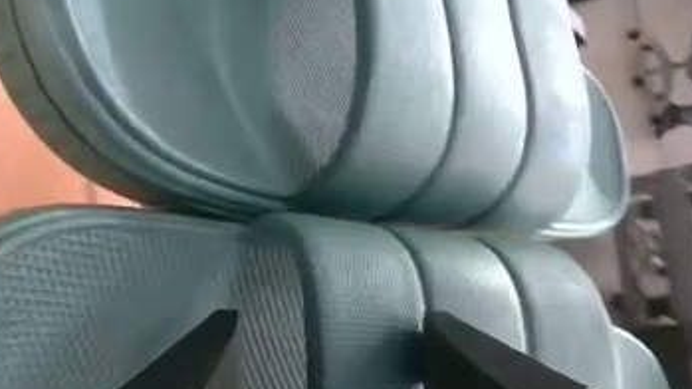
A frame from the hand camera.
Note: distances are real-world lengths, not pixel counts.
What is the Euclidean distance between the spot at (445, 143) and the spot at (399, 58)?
2.0 cm
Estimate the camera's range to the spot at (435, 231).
13.4 cm
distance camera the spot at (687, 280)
263.5 cm
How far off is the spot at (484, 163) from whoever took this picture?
13.9 cm
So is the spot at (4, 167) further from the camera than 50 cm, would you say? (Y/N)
N
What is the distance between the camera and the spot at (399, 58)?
12.4 cm
